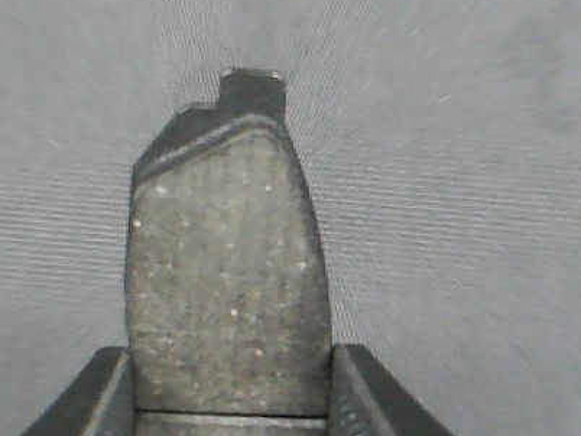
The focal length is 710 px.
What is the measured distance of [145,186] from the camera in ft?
0.405

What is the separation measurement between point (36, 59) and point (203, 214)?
0.180 meters

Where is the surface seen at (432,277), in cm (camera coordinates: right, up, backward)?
(5.0, -2.1, -25.9)

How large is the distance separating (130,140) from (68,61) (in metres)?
0.041

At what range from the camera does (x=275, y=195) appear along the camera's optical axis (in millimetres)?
120

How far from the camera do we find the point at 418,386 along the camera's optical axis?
0.252 meters

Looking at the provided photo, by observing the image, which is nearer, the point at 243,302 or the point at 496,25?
the point at 243,302

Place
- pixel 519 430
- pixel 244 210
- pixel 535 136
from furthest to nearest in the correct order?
pixel 535 136
pixel 519 430
pixel 244 210

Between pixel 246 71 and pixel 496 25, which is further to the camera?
pixel 496 25

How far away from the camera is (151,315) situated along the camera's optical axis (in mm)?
125

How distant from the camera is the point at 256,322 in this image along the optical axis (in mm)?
122

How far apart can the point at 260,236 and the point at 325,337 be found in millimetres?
21

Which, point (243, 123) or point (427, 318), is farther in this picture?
point (427, 318)

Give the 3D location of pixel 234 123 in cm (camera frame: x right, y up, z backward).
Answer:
(-1.0, 1.7, -12.5)

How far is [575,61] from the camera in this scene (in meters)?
0.277

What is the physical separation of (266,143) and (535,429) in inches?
6.90

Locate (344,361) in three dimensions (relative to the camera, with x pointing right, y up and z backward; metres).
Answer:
(0.008, -0.022, -0.111)

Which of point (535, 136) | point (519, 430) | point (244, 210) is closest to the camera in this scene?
point (244, 210)

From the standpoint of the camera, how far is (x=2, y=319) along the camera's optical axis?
0.251m

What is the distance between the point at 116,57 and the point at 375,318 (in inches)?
5.44

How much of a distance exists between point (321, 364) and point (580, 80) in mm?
199

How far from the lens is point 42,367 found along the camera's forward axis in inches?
9.77

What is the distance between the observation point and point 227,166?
121 millimetres
